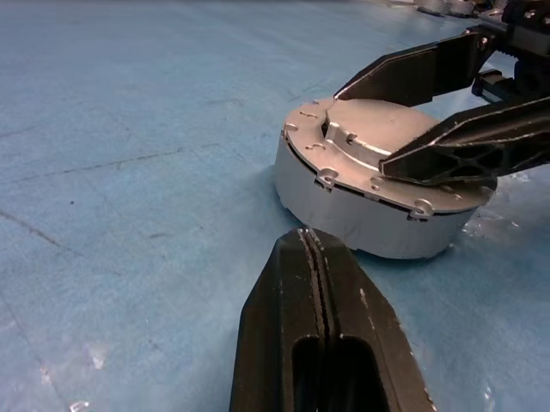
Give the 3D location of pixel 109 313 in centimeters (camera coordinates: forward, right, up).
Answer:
(10.6, -5.2, -3.3)

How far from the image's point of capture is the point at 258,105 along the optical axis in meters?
0.245

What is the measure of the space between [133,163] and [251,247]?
0.252ft

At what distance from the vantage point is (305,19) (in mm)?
507

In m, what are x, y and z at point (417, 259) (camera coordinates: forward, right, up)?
(0.150, 0.063, -0.023)

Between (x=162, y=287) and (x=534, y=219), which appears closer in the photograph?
(x=162, y=287)

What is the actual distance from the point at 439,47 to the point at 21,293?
0.200 m

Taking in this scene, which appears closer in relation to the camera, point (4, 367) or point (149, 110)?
point (4, 367)

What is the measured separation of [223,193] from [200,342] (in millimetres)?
75

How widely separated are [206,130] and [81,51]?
145 millimetres

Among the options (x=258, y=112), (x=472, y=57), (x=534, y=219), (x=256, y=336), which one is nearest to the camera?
(x=256, y=336)

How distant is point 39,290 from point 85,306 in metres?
0.016

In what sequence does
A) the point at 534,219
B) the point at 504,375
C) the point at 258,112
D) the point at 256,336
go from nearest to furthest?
the point at 256,336 < the point at 504,375 < the point at 534,219 < the point at 258,112

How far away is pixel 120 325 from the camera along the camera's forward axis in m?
0.103

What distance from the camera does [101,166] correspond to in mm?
160

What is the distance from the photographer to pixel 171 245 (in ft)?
0.430

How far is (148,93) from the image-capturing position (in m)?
0.226

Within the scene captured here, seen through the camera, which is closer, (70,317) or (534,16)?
(70,317)

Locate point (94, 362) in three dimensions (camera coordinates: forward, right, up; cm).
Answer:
(9.4, -5.1, -4.4)

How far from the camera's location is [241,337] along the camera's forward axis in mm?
63

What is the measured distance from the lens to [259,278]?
0.082 metres

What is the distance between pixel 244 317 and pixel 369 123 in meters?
0.114

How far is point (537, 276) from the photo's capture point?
6.15 inches
